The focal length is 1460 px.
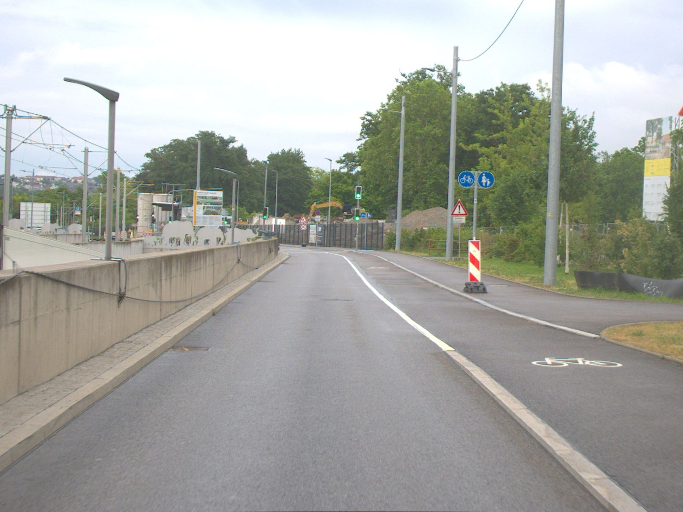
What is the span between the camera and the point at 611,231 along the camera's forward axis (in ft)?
174

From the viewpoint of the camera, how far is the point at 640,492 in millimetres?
8334

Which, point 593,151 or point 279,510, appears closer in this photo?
point 279,510

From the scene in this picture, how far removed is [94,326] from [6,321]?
3.89 meters

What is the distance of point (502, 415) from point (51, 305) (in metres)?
3.98

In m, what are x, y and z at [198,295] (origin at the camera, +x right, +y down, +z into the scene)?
(-2.55, 0.70, 26.08)

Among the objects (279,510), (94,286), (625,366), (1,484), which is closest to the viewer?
(279,510)

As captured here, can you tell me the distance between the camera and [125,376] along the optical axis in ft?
45.4

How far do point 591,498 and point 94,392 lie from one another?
5395mm

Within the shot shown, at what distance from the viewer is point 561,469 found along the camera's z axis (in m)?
9.36

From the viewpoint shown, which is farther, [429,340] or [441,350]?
[429,340]

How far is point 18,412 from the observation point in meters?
11.0

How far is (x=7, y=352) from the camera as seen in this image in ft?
36.2

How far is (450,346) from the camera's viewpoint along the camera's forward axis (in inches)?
762

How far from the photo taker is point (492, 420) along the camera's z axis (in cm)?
1185

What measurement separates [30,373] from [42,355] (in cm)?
49

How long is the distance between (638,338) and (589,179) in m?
29.9

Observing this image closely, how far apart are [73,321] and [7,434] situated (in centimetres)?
378

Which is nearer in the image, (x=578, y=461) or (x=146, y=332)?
(x=578, y=461)

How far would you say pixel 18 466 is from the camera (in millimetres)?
9218

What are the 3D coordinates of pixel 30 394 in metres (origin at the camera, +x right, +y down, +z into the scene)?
(-2.53, 1.12, 11.95)

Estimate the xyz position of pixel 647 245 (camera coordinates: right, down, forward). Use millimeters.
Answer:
(9572, -322, 45692)

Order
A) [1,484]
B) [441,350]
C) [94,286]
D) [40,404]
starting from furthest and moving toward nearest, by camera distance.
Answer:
[441,350] > [94,286] > [40,404] > [1,484]
